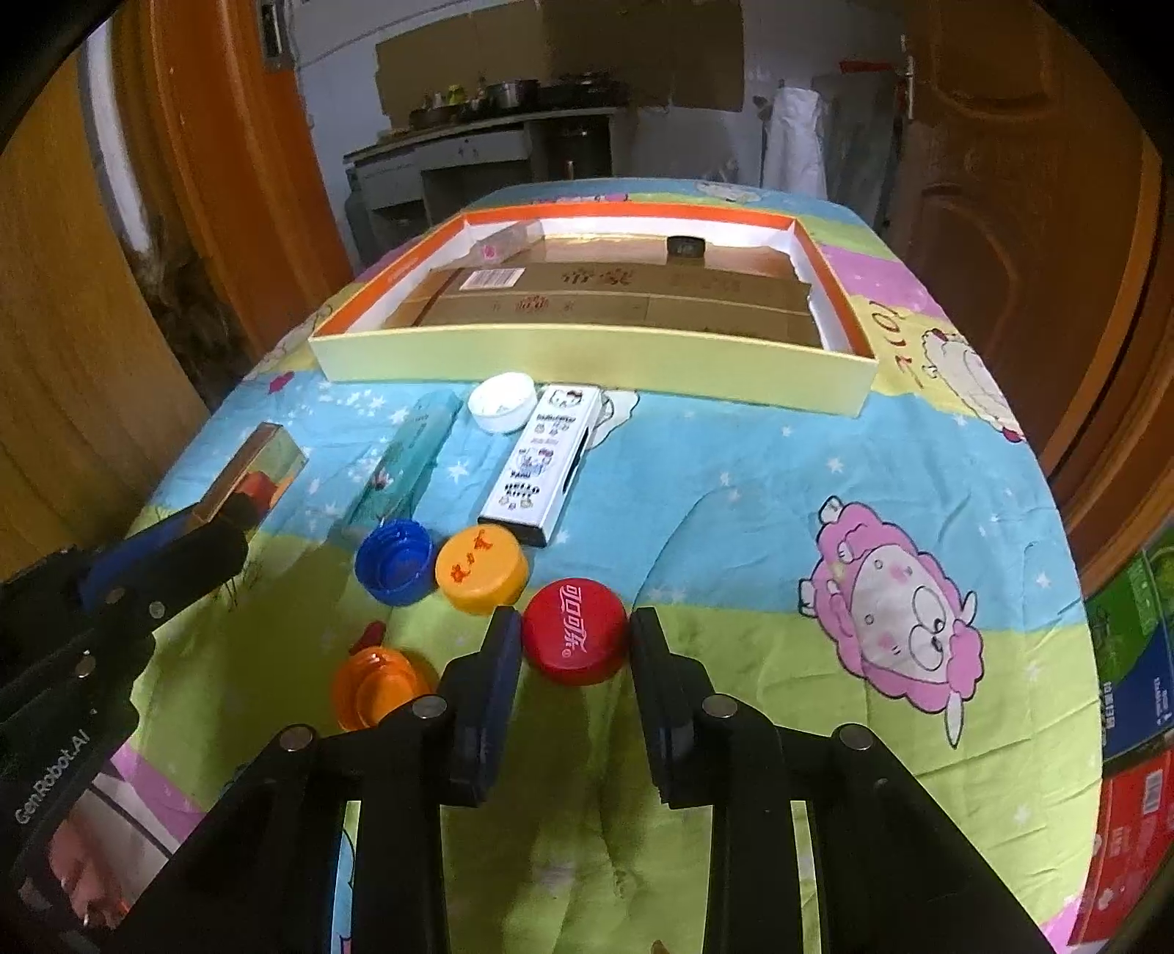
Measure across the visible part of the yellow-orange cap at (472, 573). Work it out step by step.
Physical size ~ 3.0 cm
Edge pixels: (437, 589), (523, 552)
Apparent size = sqrt((523 - 437)**2 + (589 - 552)**2) = 94 px
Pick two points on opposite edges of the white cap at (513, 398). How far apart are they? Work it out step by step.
Physical size ~ 3.1 cm
Edge pixels: (475, 421), (535, 385)
Apparent size = sqrt((535 - 475)**2 + (421 - 385)**2) = 70 px
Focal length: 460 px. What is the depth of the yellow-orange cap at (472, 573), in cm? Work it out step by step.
Depth = focal length * physical size / apparent size = 460 * 3.0 / 94 = 14.7 cm
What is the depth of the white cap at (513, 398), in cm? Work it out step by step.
Depth = focal length * physical size / apparent size = 460 * 3.1 / 70 = 20.4 cm
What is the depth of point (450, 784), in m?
0.065
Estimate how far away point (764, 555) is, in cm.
14.6
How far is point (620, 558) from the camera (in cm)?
15.1
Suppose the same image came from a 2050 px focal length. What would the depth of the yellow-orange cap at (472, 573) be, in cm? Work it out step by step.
Depth = focal length * physical size / apparent size = 2050 * 3.0 / 94 = 65.4 cm
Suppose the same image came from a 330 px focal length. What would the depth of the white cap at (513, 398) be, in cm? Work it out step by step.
Depth = focal length * physical size / apparent size = 330 * 3.1 / 70 = 14.6 cm
